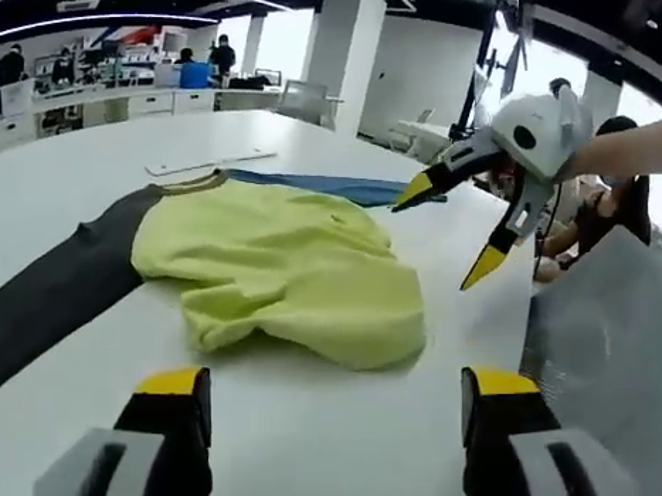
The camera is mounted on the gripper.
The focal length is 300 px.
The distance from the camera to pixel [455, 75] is 394.1 cm.
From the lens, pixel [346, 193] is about 50.2 cm away.
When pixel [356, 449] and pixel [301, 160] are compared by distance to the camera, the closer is pixel [356, 449].
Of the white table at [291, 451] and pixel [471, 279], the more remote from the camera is pixel [471, 279].
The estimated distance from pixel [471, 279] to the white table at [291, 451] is 20.0 cm.
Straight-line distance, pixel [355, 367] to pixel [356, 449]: 6.8 cm.
